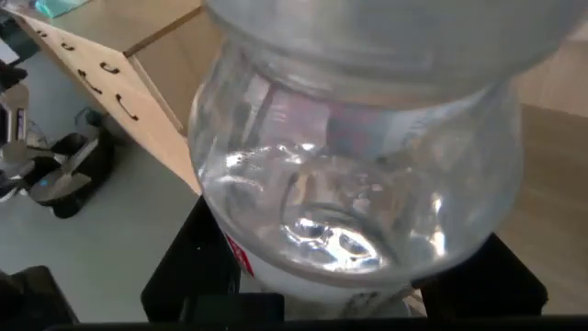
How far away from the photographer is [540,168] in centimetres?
47.3

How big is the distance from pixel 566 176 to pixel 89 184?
1.835m

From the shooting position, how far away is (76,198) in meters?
1.475

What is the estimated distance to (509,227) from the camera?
1.414 feet

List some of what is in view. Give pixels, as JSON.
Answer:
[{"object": "bottle", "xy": [367, 185]}]

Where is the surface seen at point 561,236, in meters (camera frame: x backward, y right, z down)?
(-0.405, 0.382, 0.108)

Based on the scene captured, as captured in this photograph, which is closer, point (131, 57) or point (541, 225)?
point (541, 225)

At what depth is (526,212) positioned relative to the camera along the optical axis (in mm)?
438

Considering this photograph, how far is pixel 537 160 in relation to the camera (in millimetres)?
483

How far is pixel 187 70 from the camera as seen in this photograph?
31.74 inches

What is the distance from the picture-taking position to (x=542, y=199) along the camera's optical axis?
444 mm

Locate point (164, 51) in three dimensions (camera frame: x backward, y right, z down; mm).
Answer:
(-749, -316, -274)

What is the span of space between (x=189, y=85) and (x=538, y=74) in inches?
30.52

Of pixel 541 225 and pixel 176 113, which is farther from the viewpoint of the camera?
pixel 176 113

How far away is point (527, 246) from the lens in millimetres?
409

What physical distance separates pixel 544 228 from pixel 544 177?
9.2cm

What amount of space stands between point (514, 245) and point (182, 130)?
2.638 feet
